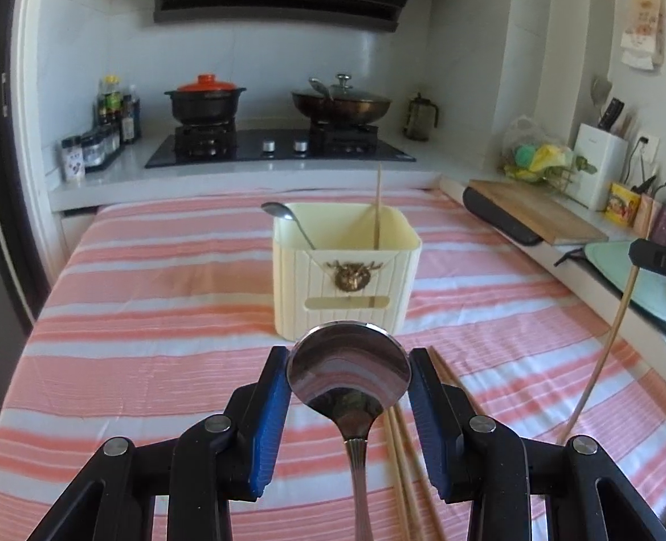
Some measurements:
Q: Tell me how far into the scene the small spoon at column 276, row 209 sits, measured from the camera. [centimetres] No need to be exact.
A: That's 42 centimetres.
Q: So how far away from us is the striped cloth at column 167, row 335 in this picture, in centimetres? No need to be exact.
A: 39 centimetres or so.
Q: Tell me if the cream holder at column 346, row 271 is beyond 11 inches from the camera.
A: Yes
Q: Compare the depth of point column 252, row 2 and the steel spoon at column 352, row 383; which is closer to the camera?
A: That's the steel spoon at column 352, row 383.
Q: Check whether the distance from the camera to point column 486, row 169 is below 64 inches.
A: Yes
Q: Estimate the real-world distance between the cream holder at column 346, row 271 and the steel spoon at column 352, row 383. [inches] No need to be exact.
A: It's about 10 inches.
